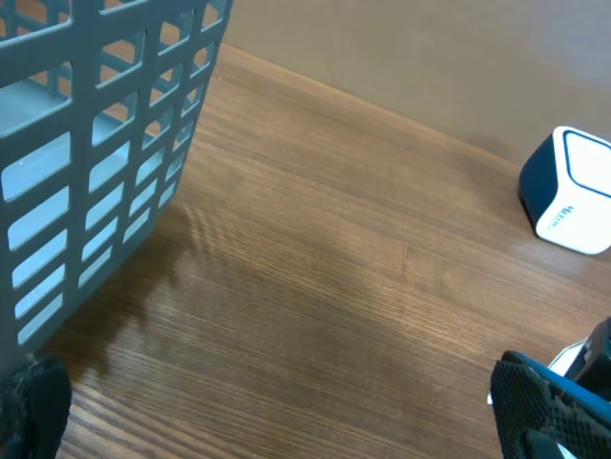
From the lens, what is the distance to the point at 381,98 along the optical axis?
585mm

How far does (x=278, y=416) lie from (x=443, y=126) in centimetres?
48.7

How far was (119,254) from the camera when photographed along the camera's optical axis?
23.0cm

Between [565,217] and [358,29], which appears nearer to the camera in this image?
[565,217]

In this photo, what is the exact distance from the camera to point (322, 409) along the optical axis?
0.244 m

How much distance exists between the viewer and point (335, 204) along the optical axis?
392mm

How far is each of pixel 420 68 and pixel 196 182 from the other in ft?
1.182

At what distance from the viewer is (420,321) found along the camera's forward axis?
12.67 inches

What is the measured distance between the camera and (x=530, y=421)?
81 millimetres

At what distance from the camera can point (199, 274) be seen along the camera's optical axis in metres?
0.283

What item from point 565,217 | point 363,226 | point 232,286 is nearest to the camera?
point 232,286

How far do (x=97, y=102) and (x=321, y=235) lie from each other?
245mm

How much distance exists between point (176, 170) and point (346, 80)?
0.399 meters

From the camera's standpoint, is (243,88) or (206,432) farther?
(243,88)

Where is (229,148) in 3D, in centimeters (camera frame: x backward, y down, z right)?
(-40.1, -7.9, -7.4)

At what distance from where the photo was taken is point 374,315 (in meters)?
0.311

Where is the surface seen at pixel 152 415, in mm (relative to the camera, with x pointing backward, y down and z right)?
(-210, 97, -80)
